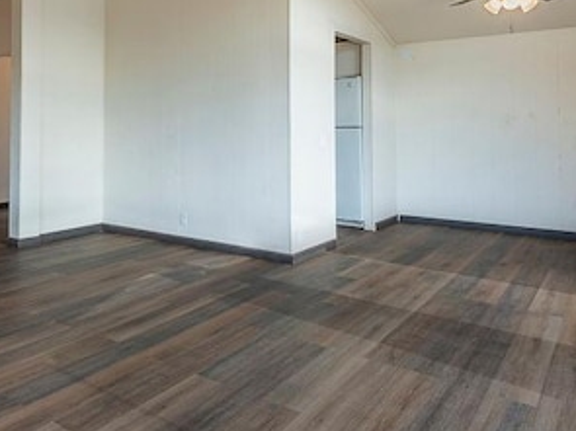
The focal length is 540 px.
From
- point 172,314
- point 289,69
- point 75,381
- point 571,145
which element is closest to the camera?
point 75,381

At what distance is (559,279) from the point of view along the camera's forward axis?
17.5 feet

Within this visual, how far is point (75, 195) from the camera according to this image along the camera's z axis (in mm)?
5752

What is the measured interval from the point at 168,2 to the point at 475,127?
419cm

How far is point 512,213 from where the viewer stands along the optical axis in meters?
7.42

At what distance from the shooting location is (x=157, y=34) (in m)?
5.60

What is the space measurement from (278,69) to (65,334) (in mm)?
3050

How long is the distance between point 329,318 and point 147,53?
139 inches

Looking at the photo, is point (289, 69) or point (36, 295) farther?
point (289, 69)

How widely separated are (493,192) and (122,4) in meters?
5.09

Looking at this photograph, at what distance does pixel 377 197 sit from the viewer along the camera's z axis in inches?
285

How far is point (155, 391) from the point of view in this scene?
2618 mm

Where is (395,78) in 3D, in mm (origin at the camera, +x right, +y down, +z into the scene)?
(1391, -1894, 7762)

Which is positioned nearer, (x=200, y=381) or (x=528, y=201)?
(x=200, y=381)

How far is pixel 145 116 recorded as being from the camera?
5.76 meters

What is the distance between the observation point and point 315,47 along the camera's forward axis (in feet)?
17.8

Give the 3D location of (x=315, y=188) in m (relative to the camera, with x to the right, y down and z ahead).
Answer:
(0.22, -0.29, 5.58)

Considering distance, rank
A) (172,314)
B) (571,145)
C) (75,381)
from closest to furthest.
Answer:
(75,381), (172,314), (571,145)

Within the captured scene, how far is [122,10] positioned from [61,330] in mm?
4042

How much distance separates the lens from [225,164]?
540 centimetres

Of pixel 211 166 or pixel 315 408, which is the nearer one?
pixel 315 408

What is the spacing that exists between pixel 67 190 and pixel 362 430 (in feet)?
14.1

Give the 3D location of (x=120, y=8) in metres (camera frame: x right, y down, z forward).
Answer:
(-1.92, -2.39, 5.80)
